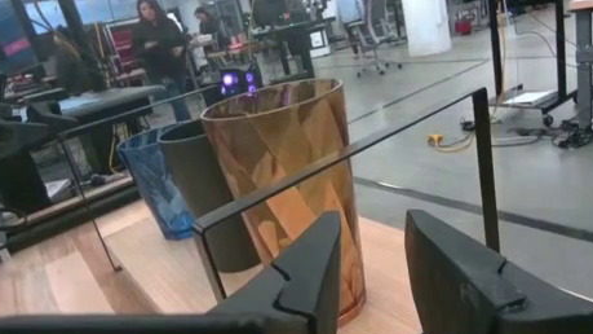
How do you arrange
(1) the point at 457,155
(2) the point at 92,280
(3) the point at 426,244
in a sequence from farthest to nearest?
1. (1) the point at 457,155
2. (2) the point at 92,280
3. (3) the point at 426,244

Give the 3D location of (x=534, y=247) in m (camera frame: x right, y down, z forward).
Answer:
(1.023, 0.348, 1.727)

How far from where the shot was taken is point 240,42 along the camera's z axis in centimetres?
471.8

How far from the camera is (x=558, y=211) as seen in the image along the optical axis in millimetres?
1936

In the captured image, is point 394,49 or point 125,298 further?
point 394,49

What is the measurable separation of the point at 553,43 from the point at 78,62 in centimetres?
352.9

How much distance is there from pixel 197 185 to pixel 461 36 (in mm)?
5815

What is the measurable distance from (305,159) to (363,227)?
0.630 feet

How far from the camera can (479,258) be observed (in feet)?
0.246

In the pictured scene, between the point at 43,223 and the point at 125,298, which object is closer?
the point at 125,298

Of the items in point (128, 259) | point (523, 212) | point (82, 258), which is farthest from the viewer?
point (523, 212)

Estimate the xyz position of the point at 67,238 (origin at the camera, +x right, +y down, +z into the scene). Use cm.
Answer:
(-35.6, 11.1, 68.9)

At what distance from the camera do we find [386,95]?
4.334 metres

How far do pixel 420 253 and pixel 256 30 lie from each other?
4883mm

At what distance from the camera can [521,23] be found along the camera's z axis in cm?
356.4

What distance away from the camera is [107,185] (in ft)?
2.811

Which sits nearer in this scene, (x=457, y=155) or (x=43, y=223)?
(x=43, y=223)

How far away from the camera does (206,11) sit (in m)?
4.564

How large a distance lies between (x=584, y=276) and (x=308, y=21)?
4108mm

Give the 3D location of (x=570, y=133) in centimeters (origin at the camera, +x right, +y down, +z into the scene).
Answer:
(185.2, -22.1, 266.6)

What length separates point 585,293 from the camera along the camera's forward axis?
1.416m

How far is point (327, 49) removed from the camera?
5254 millimetres

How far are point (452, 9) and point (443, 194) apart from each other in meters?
3.885
